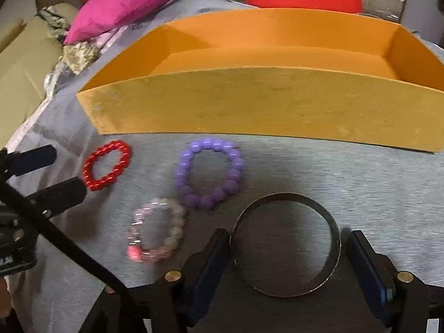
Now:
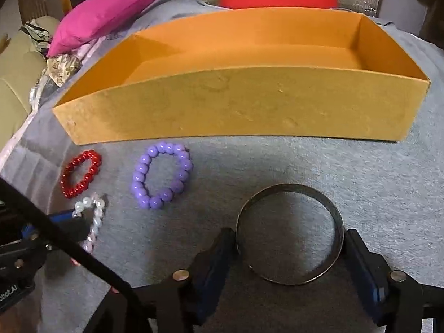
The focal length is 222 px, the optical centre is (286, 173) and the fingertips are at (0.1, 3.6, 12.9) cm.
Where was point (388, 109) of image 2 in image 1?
[431, 123]
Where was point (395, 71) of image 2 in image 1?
[435, 86]
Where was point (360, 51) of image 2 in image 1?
[395, 60]
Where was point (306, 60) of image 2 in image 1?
[344, 66]
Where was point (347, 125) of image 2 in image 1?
[386, 134]
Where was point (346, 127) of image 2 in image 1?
[385, 136]
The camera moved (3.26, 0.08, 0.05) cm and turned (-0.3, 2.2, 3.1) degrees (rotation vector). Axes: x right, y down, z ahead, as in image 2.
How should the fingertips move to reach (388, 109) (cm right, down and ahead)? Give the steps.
In image 1: (431, 123)
Lens distortion: too large to triangulate
Depth by eye ≈ 14.4 cm
Right of the camera ≈ 7.4 cm
Down from the camera ≈ -4.6 cm
Offset = (right, down, depth) - fingertips = (7.4, -4.6, 14.4) - (0.1, 3.6, 12.9) = (7.3, -8.2, 1.5) cm
Between the fingers? no
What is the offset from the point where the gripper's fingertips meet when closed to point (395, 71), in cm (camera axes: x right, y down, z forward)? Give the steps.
In image 1: (435, 86)
Lens distortion: too large to triangulate
Depth by eye ≈ 17.2 cm
Right of the camera ≈ 10.1 cm
Down from the camera ≈ -9.5 cm
Offset = (right, down, depth) - fingertips = (10.1, -9.5, 17.2) - (0.1, 3.6, 12.9) = (10.0, -13.1, 4.3) cm
Between the fingers? no
